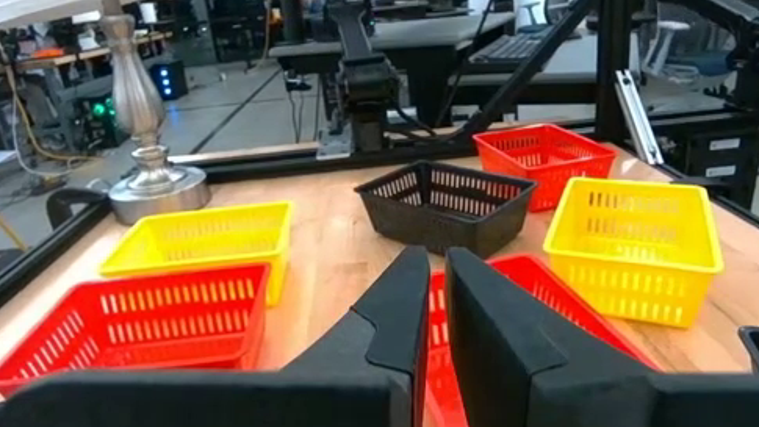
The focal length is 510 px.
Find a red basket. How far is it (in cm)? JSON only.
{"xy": [168, 321], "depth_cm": 38.5}
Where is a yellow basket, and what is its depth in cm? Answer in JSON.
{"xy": [612, 269], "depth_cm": 34.9}
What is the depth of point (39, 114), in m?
3.982
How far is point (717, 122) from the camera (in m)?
0.751
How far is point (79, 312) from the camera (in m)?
0.370
